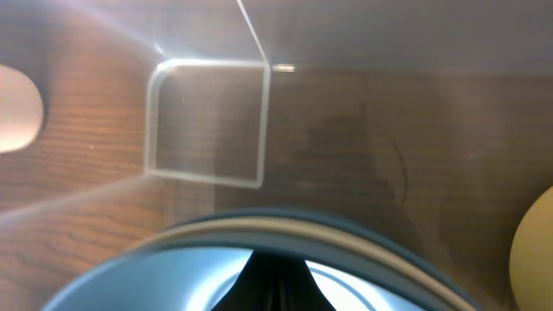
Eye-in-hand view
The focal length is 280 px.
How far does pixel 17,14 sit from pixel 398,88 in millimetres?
259 mm.
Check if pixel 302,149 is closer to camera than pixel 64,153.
Yes.
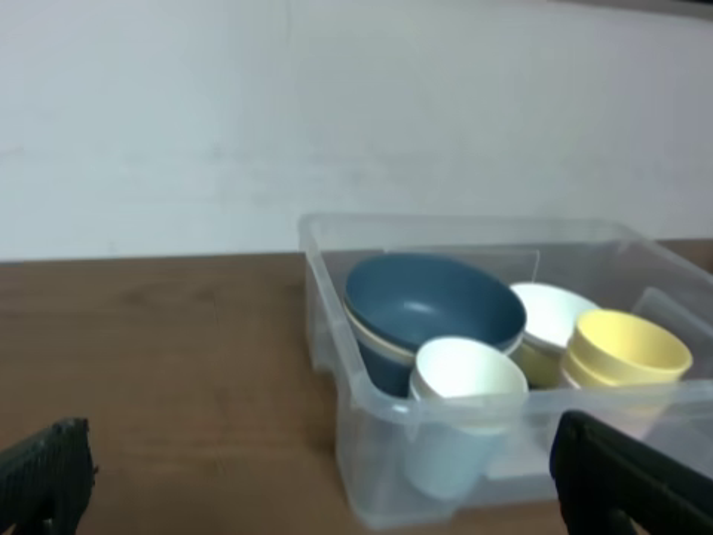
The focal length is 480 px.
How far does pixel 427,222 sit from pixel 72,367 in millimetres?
383 mm.
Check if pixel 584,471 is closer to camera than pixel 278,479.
Yes.
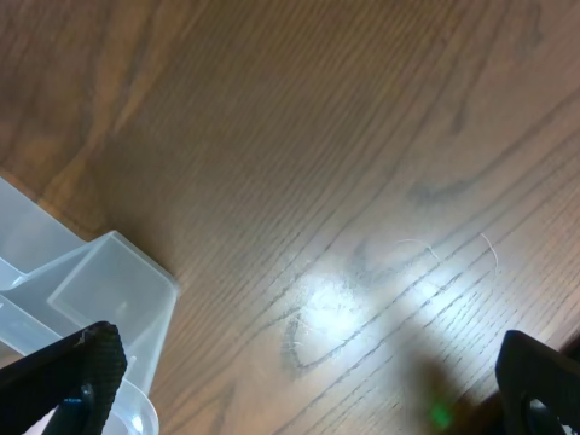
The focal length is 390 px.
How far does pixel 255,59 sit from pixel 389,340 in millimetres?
231 mm.
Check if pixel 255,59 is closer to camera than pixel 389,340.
Yes.
